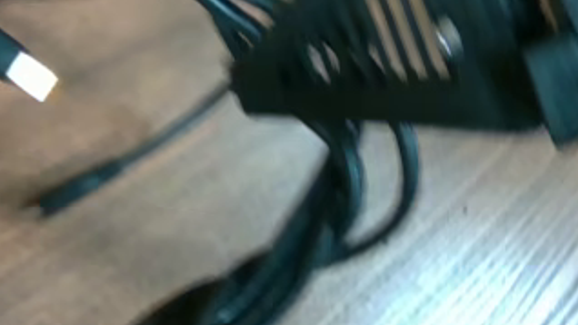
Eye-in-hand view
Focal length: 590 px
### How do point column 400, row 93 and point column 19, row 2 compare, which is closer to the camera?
point column 400, row 93

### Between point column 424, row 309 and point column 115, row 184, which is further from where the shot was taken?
point column 424, row 309

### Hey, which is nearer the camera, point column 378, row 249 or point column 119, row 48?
point column 119, row 48

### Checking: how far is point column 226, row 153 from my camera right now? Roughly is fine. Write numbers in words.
thirty-one centimetres

